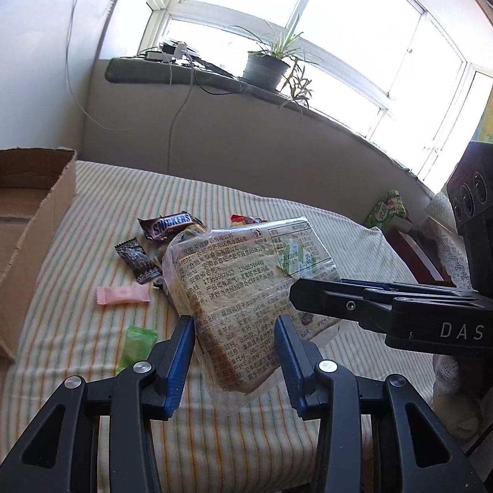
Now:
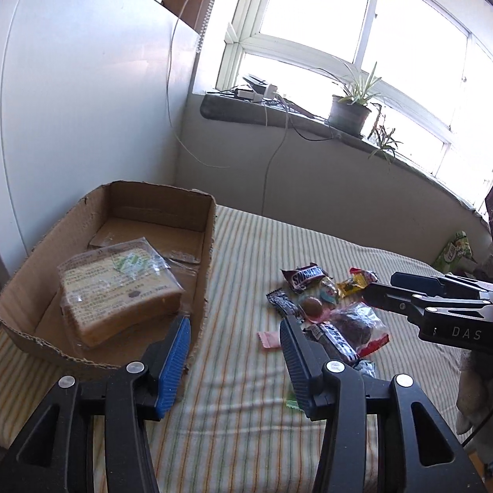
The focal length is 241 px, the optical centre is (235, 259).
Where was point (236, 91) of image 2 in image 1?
[146, 53]
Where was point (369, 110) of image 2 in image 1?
[287, 65]
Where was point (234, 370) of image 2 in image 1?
[65, 330]
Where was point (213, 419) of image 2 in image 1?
[40, 384]
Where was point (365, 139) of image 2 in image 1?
[277, 92]
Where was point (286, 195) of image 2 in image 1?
[192, 154]
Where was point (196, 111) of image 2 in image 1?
[101, 76]
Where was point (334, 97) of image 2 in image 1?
[249, 53]
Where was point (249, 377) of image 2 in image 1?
[79, 339]
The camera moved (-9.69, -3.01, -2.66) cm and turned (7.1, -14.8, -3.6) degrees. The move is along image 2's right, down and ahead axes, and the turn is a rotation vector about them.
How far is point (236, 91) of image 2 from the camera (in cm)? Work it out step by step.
Match in image 1: (146, 53)
Lens distortion: too large to triangulate
Depth by eye ~ 67.3 cm
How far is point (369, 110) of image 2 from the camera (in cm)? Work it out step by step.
Match in image 1: (287, 65)
Lens distortion: too large to triangulate
Depth by eye ~ 56.7 cm
